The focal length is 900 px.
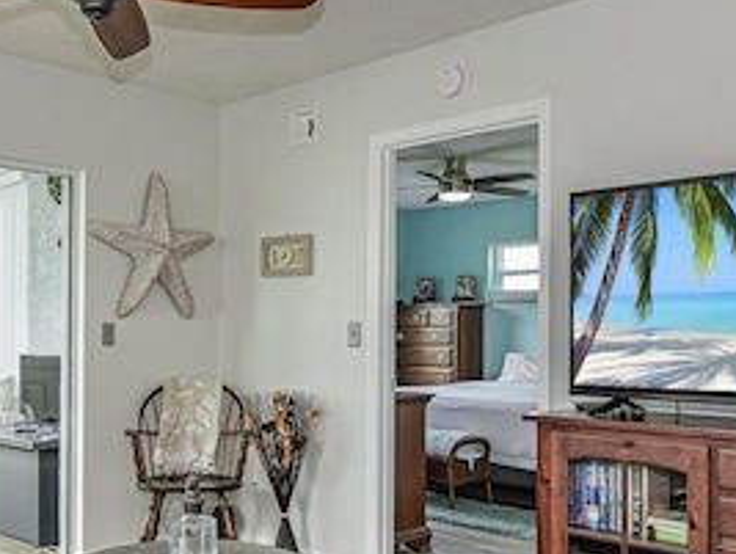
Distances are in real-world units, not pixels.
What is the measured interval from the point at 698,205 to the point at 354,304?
6.26ft

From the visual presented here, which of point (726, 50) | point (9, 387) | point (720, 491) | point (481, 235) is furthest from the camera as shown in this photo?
point (481, 235)

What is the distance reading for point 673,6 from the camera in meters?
3.57

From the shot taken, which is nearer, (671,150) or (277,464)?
(671,150)

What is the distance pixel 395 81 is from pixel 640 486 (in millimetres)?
2333

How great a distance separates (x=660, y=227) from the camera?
3.26 meters

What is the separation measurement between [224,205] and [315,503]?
1.83 m

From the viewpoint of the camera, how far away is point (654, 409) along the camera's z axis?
11.2ft

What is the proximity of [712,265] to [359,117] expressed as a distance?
2094 millimetres

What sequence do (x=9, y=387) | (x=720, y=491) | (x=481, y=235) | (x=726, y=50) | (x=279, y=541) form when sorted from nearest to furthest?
(x=720, y=491)
(x=726, y=50)
(x=279, y=541)
(x=9, y=387)
(x=481, y=235)

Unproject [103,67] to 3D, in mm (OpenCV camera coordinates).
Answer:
(-1371, -1073, 4577)

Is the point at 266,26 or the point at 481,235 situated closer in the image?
the point at 266,26

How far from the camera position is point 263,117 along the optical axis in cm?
514

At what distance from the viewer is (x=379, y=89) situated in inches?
180

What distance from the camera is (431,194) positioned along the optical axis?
8837mm

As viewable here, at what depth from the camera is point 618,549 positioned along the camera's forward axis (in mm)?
3089

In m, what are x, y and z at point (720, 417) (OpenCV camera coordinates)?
(1.19, 0.49, 3.19)

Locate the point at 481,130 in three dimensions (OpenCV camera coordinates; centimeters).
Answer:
(50, -66, 420)

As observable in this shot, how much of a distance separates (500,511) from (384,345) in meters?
2.22

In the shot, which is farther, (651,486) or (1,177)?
(1,177)

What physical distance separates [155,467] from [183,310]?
35.5 inches

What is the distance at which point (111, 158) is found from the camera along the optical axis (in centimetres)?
477

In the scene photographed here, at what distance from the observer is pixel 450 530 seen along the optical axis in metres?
5.54
